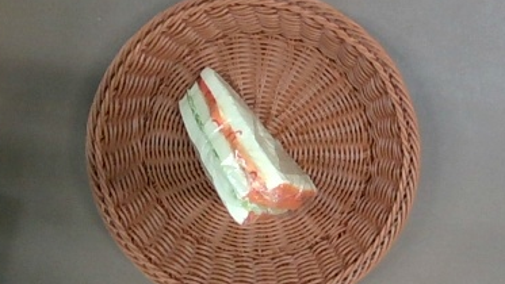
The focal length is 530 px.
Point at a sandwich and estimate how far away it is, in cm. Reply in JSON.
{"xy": [240, 146], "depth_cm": 41.1}
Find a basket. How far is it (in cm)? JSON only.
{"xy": [171, 234], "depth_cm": 50.6}
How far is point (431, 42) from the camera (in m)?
0.503
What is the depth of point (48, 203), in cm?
52.4
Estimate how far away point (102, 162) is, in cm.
46.5
